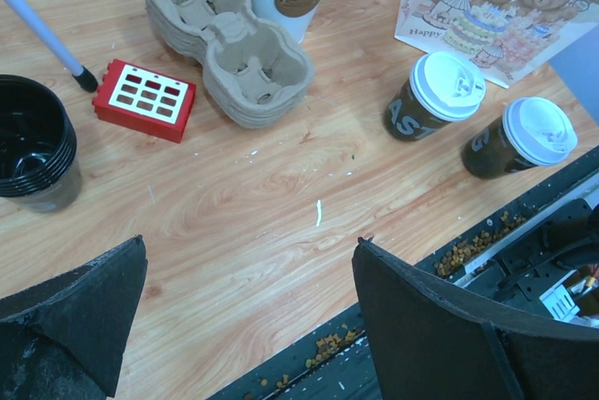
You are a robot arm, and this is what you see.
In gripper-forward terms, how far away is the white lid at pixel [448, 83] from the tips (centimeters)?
Still 28.4cm.
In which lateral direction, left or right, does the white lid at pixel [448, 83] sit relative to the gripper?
That's right.
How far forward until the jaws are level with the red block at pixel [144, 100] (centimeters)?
Roughly 25.3cm.
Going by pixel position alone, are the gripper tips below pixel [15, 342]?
No.
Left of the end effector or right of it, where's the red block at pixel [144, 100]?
It's left for the red block at pixel [144, 100].
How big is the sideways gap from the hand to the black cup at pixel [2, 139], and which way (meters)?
Just about 0.220m left.
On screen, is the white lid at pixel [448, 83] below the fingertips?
No.
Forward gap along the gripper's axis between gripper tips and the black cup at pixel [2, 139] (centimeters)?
16.1cm or so.
